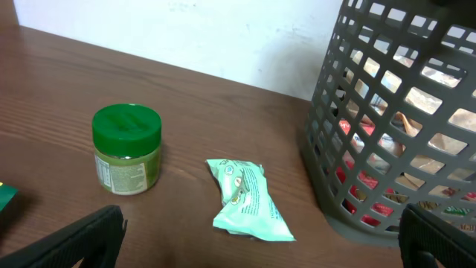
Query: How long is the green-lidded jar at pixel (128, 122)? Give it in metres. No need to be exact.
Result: 0.10 metres.
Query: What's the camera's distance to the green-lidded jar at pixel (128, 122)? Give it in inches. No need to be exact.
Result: 10 inches.
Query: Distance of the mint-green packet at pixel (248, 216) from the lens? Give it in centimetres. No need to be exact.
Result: 24 centimetres.
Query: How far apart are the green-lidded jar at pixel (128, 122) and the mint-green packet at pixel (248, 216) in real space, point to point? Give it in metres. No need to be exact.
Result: 0.15 metres.
